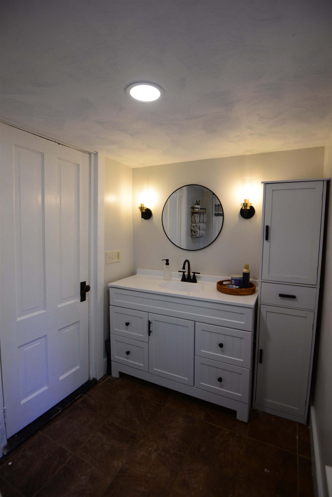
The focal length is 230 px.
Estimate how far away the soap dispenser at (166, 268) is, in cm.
233.4
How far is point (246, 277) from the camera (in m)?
1.987
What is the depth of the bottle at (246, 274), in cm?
201.5
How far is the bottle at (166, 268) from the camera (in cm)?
233.4
